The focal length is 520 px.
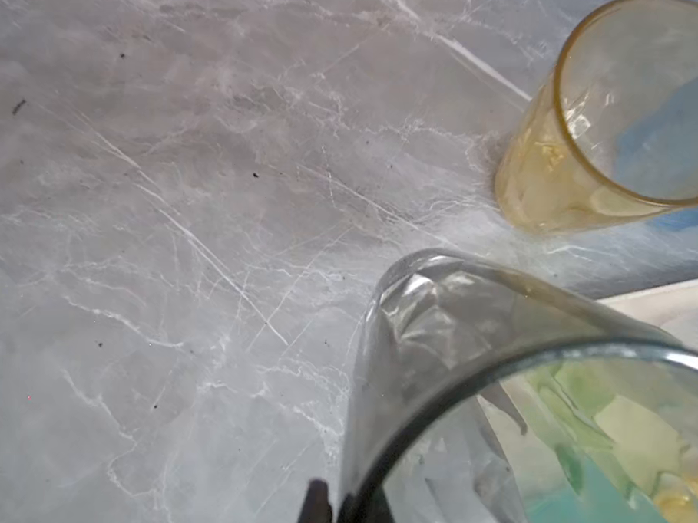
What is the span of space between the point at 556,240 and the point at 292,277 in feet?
0.563

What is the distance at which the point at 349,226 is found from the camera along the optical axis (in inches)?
13.31

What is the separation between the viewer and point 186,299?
335mm

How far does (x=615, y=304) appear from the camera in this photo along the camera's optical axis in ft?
1.050

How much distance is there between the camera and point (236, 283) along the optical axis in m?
0.335

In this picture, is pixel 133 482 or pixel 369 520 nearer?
pixel 369 520

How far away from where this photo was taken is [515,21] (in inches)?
13.85

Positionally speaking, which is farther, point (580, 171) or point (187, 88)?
point (187, 88)

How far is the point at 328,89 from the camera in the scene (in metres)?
0.349

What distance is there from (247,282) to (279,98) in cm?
11.9

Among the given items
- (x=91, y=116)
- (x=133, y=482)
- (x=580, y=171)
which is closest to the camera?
(x=580, y=171)

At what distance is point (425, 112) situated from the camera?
346mm

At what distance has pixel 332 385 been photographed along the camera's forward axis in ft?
1.075

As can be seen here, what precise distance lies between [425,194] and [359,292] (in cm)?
7.4

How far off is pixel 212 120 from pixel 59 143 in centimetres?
10.5

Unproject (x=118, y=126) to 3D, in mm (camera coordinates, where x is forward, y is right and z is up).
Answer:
(349, -159, 88)

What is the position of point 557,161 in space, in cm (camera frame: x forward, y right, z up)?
(21.2, 8.6, 3.9)
